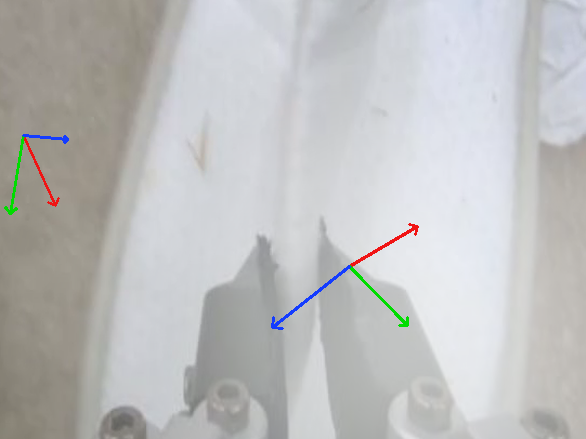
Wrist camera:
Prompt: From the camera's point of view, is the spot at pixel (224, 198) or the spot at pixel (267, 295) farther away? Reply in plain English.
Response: The spot at pixel (224, 198), I'd say.

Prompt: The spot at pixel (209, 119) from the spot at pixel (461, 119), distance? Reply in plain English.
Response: Somewhere around 73 mm.

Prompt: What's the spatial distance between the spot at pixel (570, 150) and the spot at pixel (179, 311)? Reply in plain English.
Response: Roughly 121 mm.

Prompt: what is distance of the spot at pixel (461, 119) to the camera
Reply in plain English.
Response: It's roughly 154 mm from the lens.

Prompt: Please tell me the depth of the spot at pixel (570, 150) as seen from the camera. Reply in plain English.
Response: Approximately 164 mm.

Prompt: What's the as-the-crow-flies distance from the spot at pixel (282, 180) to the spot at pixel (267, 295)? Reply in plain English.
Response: Looks like 41 mm.

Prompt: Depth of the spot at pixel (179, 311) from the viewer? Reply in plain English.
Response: 147 mm from the camera.

